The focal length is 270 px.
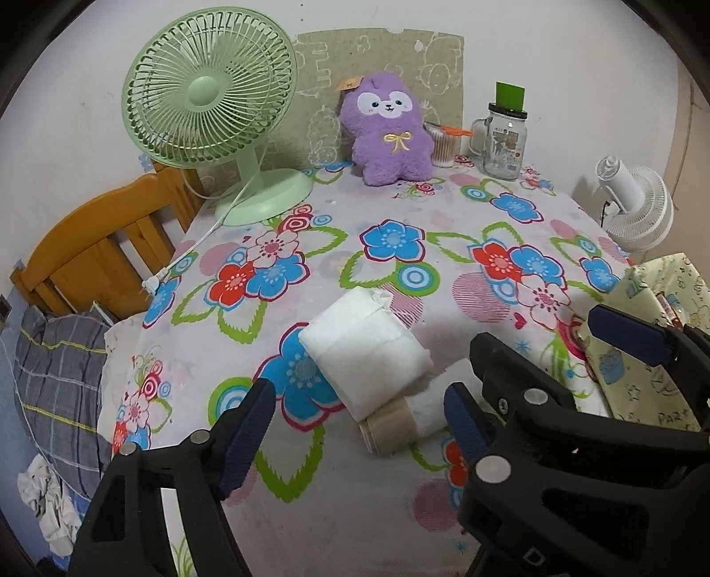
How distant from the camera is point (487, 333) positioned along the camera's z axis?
3.83 inches

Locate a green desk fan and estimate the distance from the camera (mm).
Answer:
[213, 102], 196 mm

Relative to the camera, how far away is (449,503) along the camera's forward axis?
138 millimetres

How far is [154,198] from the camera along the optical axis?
1.352 ft

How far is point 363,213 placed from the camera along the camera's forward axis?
350 mm

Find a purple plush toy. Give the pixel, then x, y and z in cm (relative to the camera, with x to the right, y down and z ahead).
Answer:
[388, 133], at (4.7, -26.9, 35.2)

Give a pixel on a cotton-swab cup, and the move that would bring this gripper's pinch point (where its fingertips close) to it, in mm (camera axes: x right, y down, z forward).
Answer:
[444,149], offset (159, -330, 290)

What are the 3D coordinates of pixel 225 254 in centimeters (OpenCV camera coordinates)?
(-17.2, -7.2, 32.0)

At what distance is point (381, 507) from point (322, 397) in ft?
0.30

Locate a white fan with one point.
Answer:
(639, 209)

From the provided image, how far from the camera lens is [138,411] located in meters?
0.19

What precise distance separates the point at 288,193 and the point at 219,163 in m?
0.12

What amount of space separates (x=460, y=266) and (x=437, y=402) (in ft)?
0.51

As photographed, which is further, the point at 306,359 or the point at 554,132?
the point at 554,132

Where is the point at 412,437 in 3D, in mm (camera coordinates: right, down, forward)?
(35, 83, 162)

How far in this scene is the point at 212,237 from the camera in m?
0.36

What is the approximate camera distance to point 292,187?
0.39 meters

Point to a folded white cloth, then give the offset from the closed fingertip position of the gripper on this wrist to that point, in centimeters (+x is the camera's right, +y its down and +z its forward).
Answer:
(364, 351), offset (0.5, -0.6, 6.0)

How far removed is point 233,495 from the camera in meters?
0.15

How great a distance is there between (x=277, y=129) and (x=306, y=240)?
0.951 ft

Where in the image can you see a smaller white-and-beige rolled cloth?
(400, 420)

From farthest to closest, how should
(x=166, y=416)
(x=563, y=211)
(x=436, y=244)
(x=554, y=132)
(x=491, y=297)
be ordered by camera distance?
(x=554, y=132) > (x=563, y=211) > (x=436, y=244) > (x=491, y=297) > (x=166, y=416)

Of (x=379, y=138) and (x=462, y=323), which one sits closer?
(x=462, y=323)
